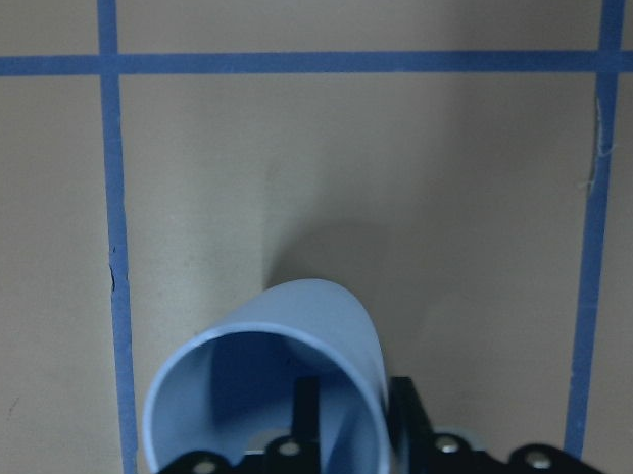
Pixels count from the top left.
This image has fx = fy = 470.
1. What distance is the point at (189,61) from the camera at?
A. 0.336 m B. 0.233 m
B.
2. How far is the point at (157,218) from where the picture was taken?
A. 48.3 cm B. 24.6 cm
B.
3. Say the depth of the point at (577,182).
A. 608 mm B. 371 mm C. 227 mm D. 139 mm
C.
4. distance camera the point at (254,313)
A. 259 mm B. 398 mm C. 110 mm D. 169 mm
D.
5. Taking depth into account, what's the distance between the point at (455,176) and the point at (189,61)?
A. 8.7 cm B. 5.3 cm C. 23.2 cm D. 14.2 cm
D.
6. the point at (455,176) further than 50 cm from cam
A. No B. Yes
A.
